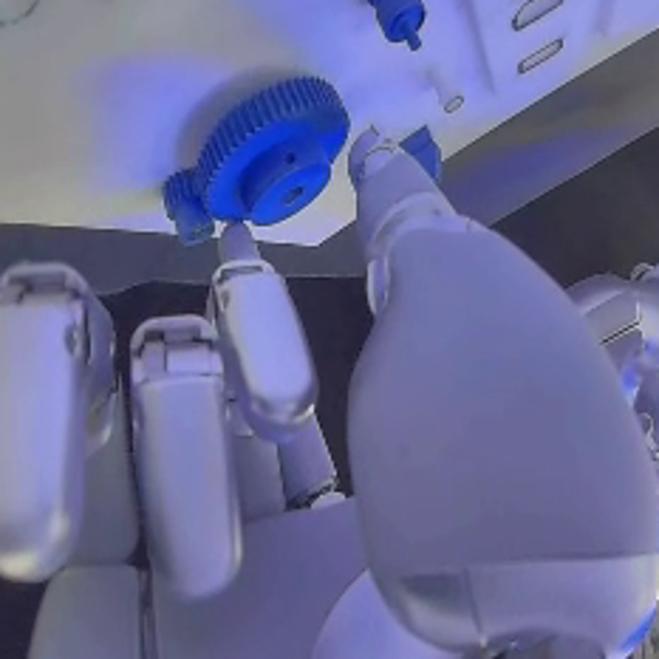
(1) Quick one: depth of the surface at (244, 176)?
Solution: I'd say 131 millimeters.
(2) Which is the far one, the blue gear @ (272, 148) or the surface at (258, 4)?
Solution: The blue gear @ (272, 148) is deeper.
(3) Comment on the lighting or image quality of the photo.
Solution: Bluish-purple tint, slightly soft
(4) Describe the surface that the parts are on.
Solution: They are on a white, flat board with a few slots in it.
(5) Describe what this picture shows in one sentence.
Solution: A pale robotic hand reaches its thumb and fingers toward a large blue toothed gear, with other small blue parts nearby on a white board.
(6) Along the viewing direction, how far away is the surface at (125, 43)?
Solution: Approximately 80 millimeters.
